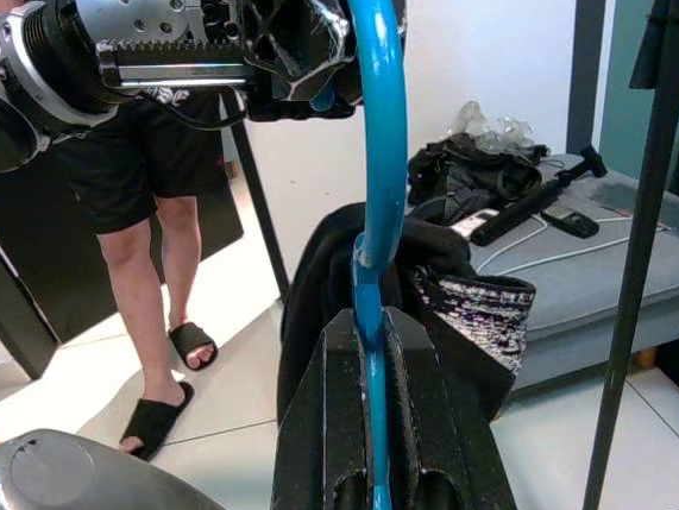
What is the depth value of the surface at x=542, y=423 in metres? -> About 0.942 meters.
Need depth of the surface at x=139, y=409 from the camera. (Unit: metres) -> About 1.178 meters.
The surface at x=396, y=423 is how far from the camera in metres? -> About 0.077 meters.
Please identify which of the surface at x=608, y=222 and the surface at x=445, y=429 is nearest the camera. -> The surface at x=445, y=429.
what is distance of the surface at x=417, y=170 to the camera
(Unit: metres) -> About 1.003 meters.
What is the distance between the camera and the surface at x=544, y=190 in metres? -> About 0.955 meters.
